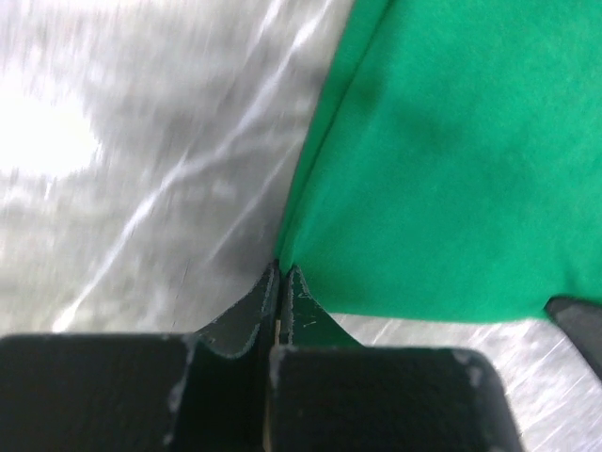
The point at (309, 310) is at a depth of 0.096 metres.
Weighing the point at (502, 185) against the point at (441, 88) for camera distance, the nearer is the point at (441, 88).
Of the point at (523, 359) and the point at (262, 135), the more remote from the camera is the point at (523, 359).
The range from the camera to the point at (126, 119) is 0.111 metres.
